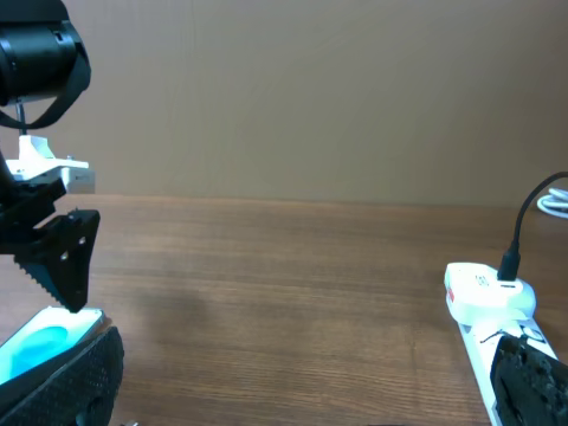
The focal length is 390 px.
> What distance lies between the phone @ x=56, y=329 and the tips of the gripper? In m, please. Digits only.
0.357
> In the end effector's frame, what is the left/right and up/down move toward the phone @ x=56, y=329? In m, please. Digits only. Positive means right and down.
(-0.236, 0.175)
